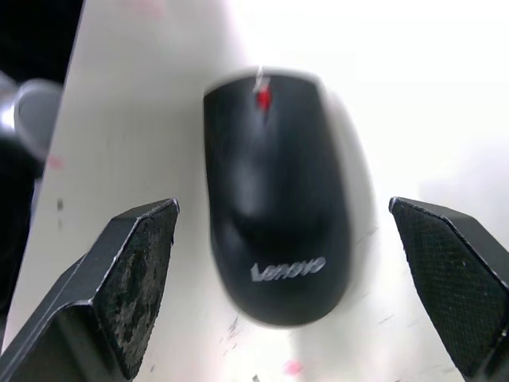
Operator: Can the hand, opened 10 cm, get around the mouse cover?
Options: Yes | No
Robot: Yes
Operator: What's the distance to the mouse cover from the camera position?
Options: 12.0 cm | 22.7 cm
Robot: 12.0 cm
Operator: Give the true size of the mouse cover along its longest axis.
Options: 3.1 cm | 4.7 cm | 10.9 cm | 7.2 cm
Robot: 10.9 cm
